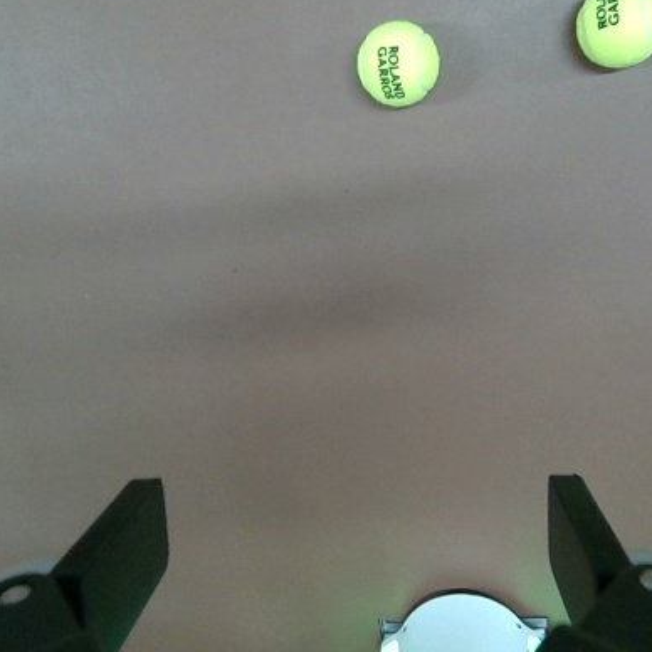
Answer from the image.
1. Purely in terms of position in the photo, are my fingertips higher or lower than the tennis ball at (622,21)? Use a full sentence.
In the photo, the fingertips appear lower than the tennis ball at (622,21).
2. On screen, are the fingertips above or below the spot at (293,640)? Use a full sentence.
In the 2D image, the fingertips are above the spot at (293,640).
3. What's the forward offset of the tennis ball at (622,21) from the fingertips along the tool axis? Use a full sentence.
The forward distance from the fingertips along the approach axis to the tennis ball at (622,21) is 13.7 inches.
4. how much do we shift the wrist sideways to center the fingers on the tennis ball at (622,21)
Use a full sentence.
The side offset from the fingertips to the tennis ball at (622,21) works out to 7.2 inches to the right.
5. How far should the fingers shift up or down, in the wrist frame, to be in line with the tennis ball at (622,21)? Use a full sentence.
The vertical component of the tennis ball at (622,21)'s offset from the gripper axis, in the wrist image, is 7.7 inches up.
